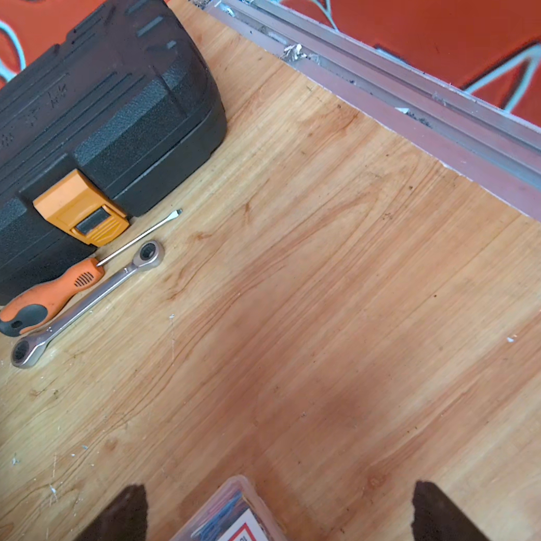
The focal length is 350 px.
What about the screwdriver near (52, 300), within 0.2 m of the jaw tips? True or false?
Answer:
False
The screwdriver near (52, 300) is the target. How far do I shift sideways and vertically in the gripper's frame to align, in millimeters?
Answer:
Left 170 mm and down 24 mm
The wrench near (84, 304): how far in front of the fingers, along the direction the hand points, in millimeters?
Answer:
169 mm
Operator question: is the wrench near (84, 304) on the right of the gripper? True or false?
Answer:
False
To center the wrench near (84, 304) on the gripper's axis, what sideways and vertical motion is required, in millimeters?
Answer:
Left 149 mm and down 29 mm
